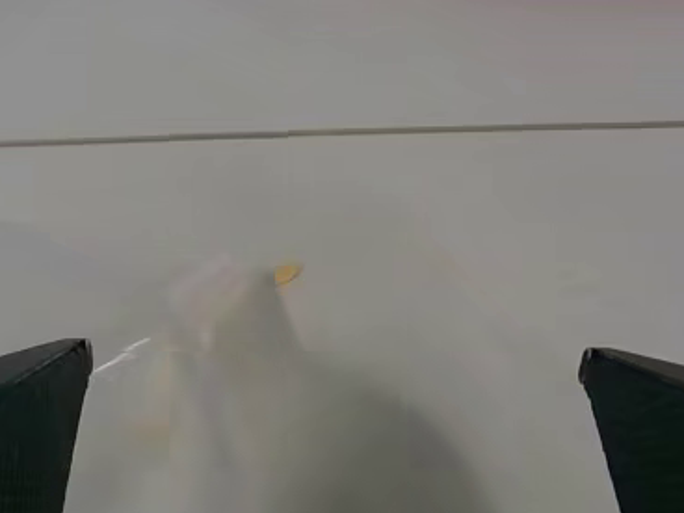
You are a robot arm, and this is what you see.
Which is closer to where the photo was taken from, pixel (614,430) or pixel (313,142)?
pixel (614,430)
Find the distance between pixel (478,417) and the camera. (in inches)
5.6
Estimate the distance from the camera to pixel (47,469). (in inches)
3.1
Report the point-to-point distance between pixel (313,142) and pixel (47,469). (in inches)
6.4
distance pixel (614,430) and pixel (662,473)
(in inches)
0.5
What depth does the camera see pixel (367,391) at (inches)?
5.8
